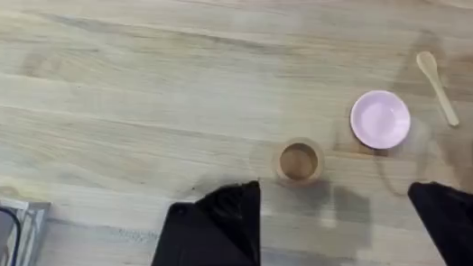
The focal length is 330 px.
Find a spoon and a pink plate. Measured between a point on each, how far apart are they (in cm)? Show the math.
Spoon: pixel (424, 59), depth ≈ 45.3 cm
Pink plate: pixel (381, 114), depth ≈ 44.1 cm
Offset in the image plane ≈ 10.1 cm
Depth offset = 45.3 − 44.1 = 1.2 cm
Distance = √(offset in the image plane² + depth offset²) = √(10.1² + 1.2²) = 10.2 cm
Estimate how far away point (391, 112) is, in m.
0.441
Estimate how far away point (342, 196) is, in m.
0.434
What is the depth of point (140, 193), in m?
0.432
